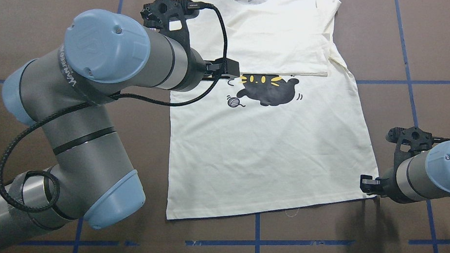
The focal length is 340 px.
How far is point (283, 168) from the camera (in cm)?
81.7
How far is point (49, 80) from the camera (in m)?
0.388
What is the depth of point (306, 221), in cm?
77.3
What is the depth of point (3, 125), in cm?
85.2
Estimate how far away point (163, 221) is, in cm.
76.7
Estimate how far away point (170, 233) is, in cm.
76.2
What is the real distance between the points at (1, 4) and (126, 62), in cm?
91.6
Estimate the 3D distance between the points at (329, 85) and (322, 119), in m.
0.098
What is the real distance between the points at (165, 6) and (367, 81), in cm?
57.8
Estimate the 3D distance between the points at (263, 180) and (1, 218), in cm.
50.3
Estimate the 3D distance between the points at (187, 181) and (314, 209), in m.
0.305
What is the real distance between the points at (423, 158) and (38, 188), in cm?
52.3
